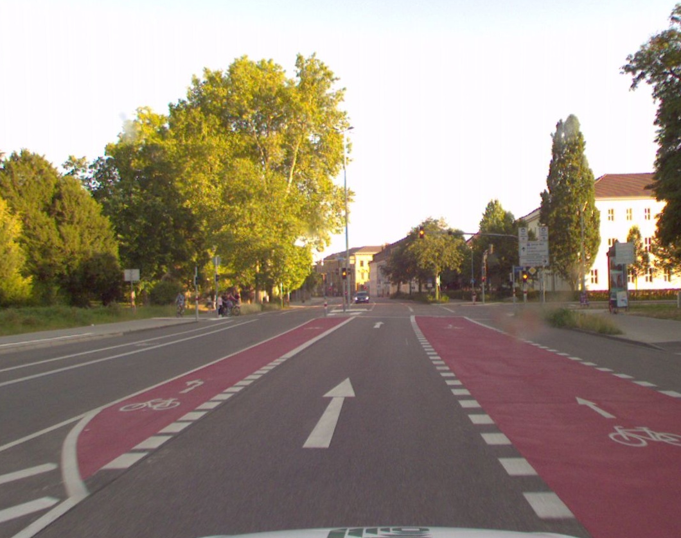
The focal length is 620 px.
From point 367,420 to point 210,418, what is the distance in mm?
1891

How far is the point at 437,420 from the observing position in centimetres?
698

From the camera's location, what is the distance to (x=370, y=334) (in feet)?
69.7

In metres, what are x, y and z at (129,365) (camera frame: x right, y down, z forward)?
(-4.62, 2.12, 13.92)

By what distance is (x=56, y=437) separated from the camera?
6.87 metres

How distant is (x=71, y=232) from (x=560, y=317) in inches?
1875

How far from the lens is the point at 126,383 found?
1091cm

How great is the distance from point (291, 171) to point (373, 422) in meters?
64.1

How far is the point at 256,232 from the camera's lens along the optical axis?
5835 cm

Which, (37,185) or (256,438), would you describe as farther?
(37,185)

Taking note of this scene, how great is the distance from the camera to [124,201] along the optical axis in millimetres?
77255

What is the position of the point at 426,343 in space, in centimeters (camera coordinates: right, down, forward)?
(242, 208, 1719)

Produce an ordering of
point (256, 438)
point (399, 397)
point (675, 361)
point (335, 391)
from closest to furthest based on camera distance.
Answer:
point (256, 438), point (399, 397), point (335, 391), point (675, 361)

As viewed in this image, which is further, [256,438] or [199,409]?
[199,409]

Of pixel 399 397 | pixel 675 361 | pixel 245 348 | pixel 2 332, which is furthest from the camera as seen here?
pixel 2 332

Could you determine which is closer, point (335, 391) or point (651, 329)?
point (335, 391)

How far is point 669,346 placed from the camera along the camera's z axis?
1653cm

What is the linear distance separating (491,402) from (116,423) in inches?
185

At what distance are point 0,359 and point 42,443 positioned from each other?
11989mm

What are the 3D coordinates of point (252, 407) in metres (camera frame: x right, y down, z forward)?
(-1.13, 1.78, 8.12)

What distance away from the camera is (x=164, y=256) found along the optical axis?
76285mm

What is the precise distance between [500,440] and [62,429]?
4.93m

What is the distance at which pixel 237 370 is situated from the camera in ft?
39.5
